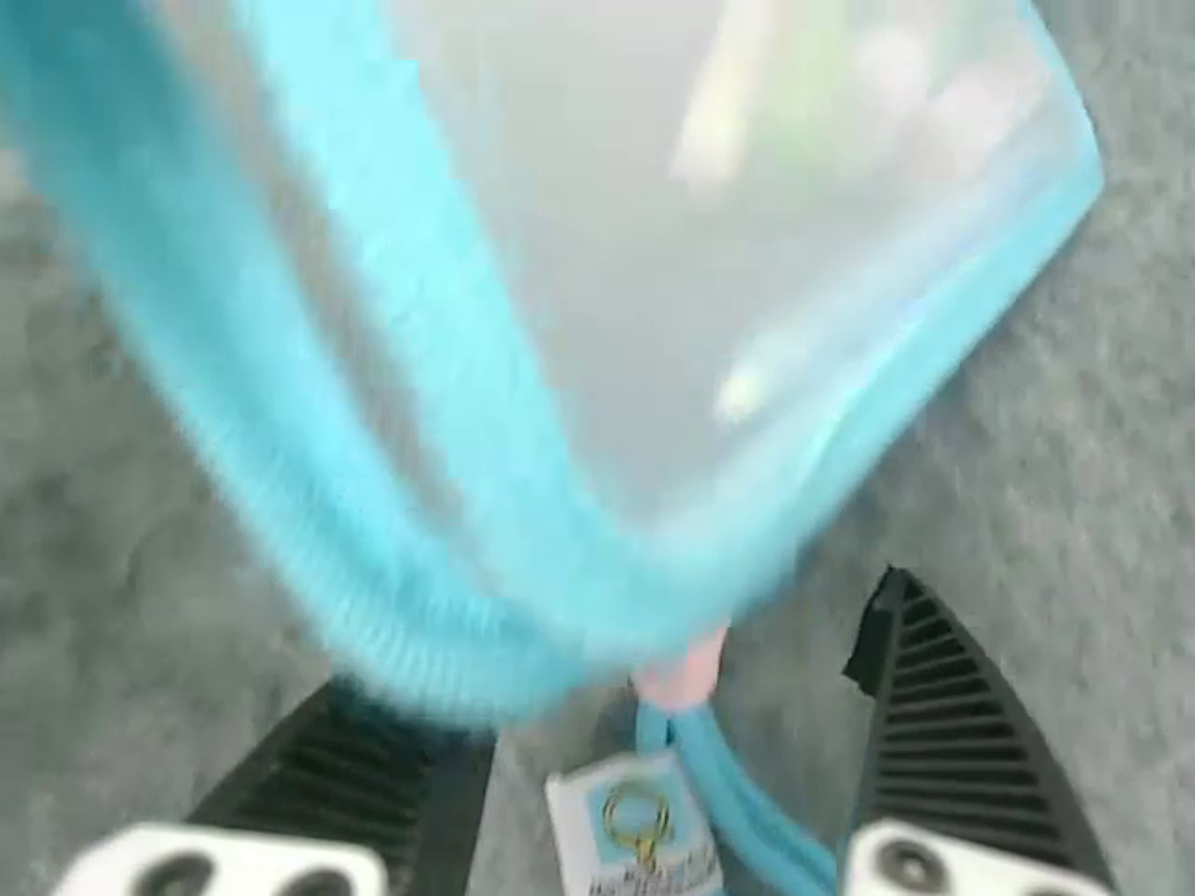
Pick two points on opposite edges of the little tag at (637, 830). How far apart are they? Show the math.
Physical span ≈ 2.9 cm
Opposite edges: (557, 846), (704, 818)
Apparent span = √((704 − 557)² + (846 − 818)²) = 150 px
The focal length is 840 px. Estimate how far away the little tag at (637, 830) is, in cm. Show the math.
Depth = focal length × physical span / apparent span = 840 × 2.9 / 150 = 16.2 cm
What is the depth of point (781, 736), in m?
0.173
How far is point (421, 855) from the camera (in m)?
0.081
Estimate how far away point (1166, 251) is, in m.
0.225
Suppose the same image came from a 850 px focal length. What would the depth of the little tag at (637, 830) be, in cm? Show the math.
Depth = focal length × physical span / apparent span = 850 × 2.9 / 150 = 16.4 cm
